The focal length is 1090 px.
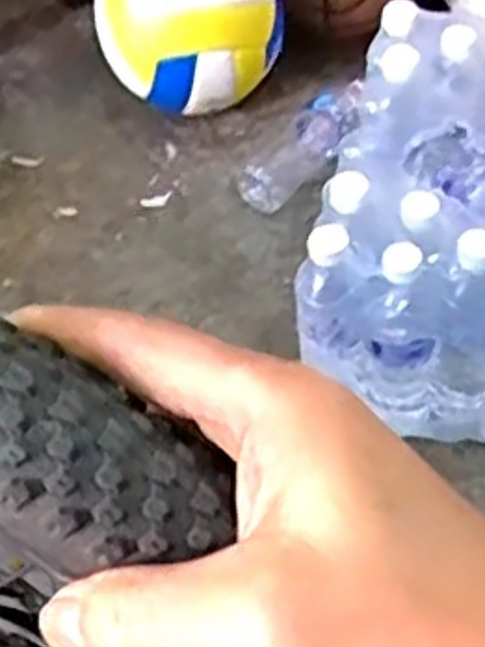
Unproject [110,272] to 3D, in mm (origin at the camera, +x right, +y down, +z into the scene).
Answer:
(-140, -52, 1195)

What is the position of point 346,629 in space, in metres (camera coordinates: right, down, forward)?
(0.023, 0.067, 0.230)

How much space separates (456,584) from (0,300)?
103.4cm

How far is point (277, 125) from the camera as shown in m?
1.35

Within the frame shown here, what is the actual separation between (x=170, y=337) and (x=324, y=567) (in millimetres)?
70

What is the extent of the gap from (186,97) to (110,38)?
0.10m

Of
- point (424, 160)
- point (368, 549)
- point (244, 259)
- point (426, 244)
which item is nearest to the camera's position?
point (368, 549)

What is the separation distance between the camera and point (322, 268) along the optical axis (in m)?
0.92

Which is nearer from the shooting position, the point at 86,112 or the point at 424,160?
the point at 424,160

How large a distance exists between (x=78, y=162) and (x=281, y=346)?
0.35m

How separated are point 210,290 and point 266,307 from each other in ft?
0.22

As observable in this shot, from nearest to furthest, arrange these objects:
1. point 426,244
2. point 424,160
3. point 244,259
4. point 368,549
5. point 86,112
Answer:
1. point 368,549
2. point 426,244
3. point 424,160
4. point 244,259
5. point 86,112

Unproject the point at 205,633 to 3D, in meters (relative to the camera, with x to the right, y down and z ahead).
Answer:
(-0.008, 0.069, 0.235)

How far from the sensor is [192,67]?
48.42 inches

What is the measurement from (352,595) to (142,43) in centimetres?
108.7

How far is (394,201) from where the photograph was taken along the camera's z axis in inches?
38.36

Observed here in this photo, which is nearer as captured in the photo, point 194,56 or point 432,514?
point 432,514

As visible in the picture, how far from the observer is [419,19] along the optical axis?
1.08 m

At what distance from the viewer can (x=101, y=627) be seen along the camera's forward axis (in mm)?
245

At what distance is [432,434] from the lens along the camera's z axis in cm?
103.1

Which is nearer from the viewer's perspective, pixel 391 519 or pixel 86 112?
pixel 391 519

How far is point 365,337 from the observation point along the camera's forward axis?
3.115 ft

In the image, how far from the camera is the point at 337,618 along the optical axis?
23.0 centimetres
